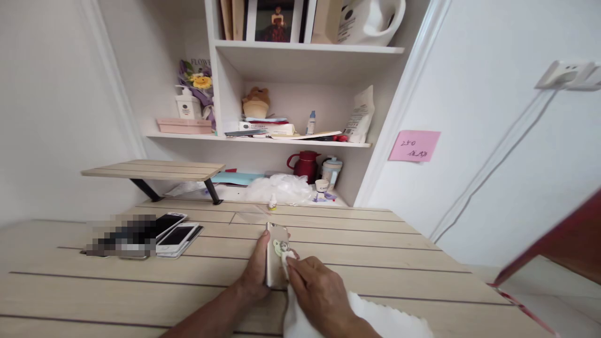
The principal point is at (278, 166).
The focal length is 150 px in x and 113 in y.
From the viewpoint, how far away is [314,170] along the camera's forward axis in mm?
847

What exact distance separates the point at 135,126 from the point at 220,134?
300 millimetres

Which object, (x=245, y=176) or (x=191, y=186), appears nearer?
(x=191, y=186)

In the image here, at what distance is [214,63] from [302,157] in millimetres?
604

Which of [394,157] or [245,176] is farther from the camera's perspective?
[245,176]

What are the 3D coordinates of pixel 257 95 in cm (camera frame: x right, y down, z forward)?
(-10.1, -44.4, 69.9)

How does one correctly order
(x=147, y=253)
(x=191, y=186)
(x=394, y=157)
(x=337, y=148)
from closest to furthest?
(x=147, y=253) → (x=394, y=157) → (x=191, y=186) → (x=337, y=148)

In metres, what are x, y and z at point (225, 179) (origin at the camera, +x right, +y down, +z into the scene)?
(-0.314, 0.106, 0.868)

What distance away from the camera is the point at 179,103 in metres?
0.677

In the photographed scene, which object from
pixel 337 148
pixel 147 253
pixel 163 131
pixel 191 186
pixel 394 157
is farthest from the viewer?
pixel 337 148

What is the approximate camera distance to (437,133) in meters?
0.506

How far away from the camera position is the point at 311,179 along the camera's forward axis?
0.853 meters

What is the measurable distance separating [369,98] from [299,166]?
50.3 centimetres

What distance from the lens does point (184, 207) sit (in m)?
0.567

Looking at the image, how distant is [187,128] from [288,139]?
0.409 m

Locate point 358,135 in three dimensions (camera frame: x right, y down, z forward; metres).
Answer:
(0.290, -0.148, 0.543)

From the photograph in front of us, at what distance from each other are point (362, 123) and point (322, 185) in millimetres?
419

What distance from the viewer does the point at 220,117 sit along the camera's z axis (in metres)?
0.526

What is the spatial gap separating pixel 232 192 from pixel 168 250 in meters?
0.394

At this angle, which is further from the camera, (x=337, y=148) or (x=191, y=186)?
(x=337, y=148)

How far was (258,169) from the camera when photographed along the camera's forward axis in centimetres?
99.1

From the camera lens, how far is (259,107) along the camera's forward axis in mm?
694

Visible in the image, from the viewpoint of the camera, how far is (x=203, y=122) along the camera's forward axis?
0.676 m
